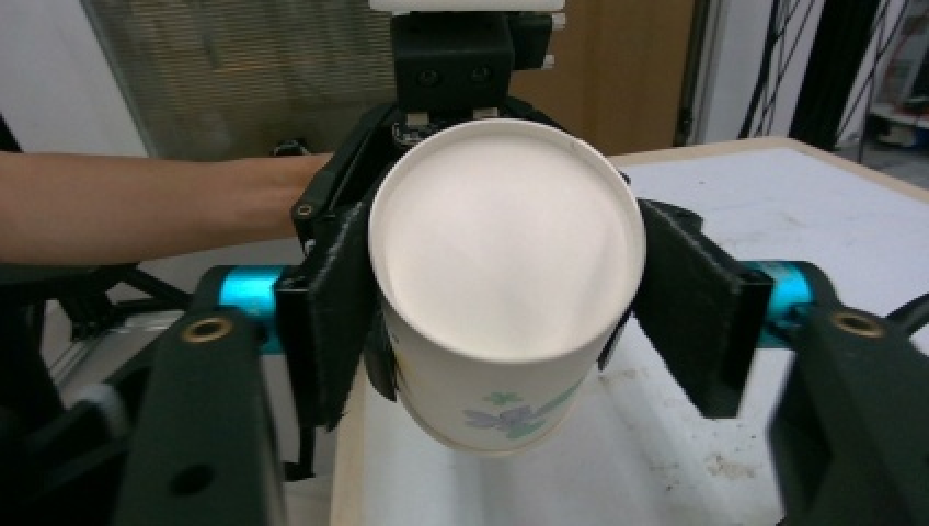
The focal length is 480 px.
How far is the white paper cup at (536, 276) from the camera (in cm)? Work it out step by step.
True size ≈ 5.1 cm
Edges: (384, 309), (644, 254)
Size in the image = √((644 - 384)² + (309 - 254)²) = 266 px
Depth = focal length × true size / size in the image = 480 × 5.1 / 266 = 9.2 cm
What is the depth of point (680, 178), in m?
0.525
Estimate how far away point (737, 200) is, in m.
0.468
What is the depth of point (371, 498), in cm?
22.9
